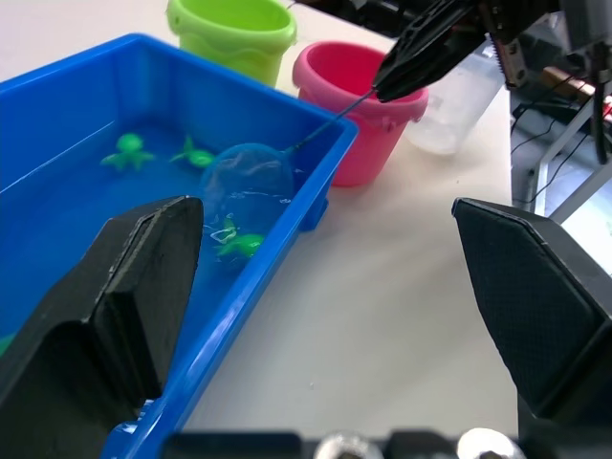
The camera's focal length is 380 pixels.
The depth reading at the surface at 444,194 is 37 centimeters.
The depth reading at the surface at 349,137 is 25 centimeters.
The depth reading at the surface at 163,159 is 29 centimeters.
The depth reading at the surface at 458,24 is 20 centimeters.
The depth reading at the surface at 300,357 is 21 centimeters.
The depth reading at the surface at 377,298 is 26 centimeters.
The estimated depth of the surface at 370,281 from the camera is 27 centimeters.
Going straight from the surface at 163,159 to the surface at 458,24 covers 22 centimeters.
